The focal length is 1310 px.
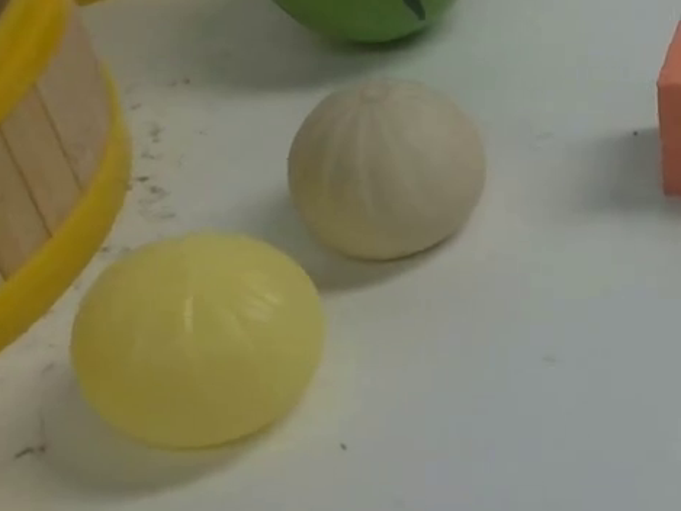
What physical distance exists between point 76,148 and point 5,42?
0.115 ft

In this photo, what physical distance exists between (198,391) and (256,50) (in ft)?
0.59

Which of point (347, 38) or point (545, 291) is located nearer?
point (545, 291)

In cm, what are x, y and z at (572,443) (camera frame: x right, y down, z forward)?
(4.9, 4.0, 27.9)

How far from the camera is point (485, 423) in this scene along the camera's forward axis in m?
0.29

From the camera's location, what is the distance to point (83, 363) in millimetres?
297

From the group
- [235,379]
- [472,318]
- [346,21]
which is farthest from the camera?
[346,21]

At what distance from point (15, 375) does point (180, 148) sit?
94 millimetres

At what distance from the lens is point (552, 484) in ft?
0.89

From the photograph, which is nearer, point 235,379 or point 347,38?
point 235,379

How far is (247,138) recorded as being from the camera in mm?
400

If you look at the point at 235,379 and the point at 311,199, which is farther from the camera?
the point at 311,199

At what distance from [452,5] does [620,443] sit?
183 mm

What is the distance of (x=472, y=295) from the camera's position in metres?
0.32

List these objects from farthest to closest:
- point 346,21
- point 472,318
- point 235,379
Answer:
point 346,21
point 472,318
point 235,379

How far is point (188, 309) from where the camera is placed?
288 mm

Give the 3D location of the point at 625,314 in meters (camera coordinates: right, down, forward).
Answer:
(0.067, 0.014, 0.306)

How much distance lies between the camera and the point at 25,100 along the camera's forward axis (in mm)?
340

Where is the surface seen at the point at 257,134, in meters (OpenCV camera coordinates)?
(-0.024, -0.035, 0.400)

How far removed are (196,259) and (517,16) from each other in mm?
172

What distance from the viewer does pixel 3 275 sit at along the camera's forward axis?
1.116 feet

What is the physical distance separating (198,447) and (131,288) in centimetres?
3.9

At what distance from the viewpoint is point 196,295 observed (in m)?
0.29
